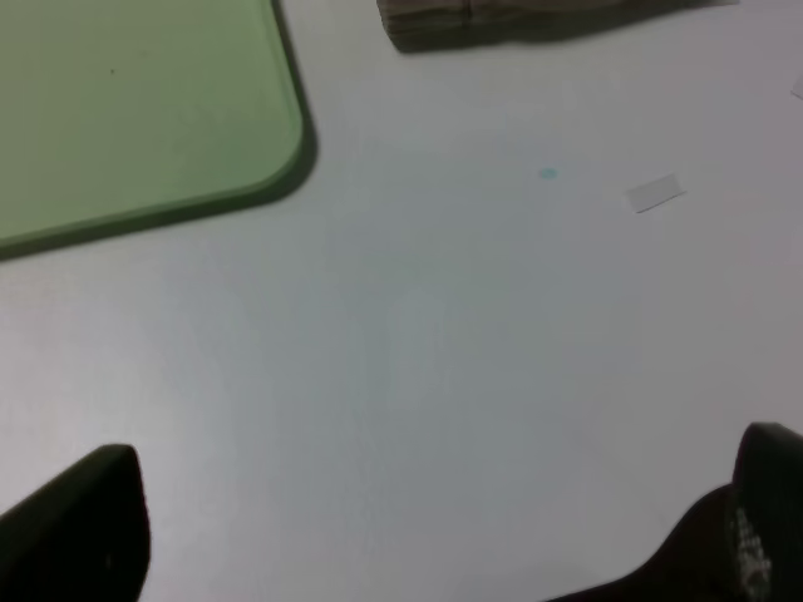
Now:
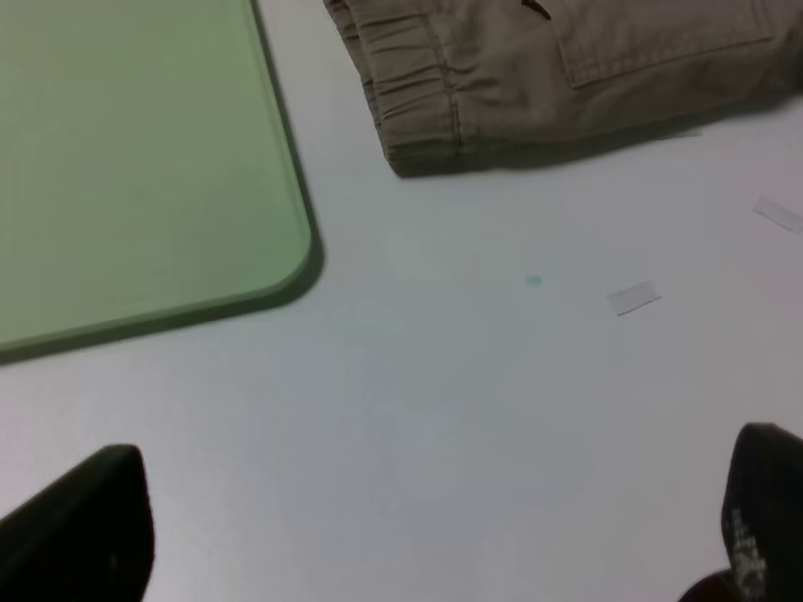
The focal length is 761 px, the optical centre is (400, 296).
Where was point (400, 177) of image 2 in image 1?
[401, 53]
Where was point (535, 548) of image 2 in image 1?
[539, 460]
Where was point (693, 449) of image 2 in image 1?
[708, 357]
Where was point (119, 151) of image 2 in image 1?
[86, 22]
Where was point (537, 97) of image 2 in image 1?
out of view
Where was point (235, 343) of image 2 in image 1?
[224, 244]
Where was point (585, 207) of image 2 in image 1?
[606, 88]
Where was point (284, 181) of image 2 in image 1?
[271, 58]
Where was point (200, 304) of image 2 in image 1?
[183, 201]
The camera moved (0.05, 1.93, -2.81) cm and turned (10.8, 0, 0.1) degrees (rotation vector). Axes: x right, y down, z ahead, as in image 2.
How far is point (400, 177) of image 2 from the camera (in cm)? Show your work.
Match in image 1: (401, 53)
Lens distortion: small
With the camera's turn undone = (401, 53) rotated by (-10.8, 0, -0.1) degrees = (401, 204)
Parallax in y = 204 - 177 = 27 px
Pixels from centre = 204 - 296 = -92 px
Depth = (focal length · move down - pixels from centre · move ahead) / parallax = (761 · 1.93 - (-92) · (-2.81)) / 27 = (1468.73 - 258.52) / 27 = 1210.21 / 27 = 44.8 cm
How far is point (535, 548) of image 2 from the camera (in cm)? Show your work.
Match in image 1: (539, 460)
Lens distortion: small
With the camera's turn undone = (539, 460) rotated by (-10.8, 0, -0.1) degrees = (548, 618)
Parallax in y = 618 - 548 = 70 px
Pixels from centre = 618 - 296 = 322 px
Depth = (focal length · move down - pixels from centre · move ahead) / parallax = (761 · 1.93 - 322 · (-2.81)) / 70 = (1468.73 - (-904.82)) / 70 = 2373.55 / 70 = 33.9 cm
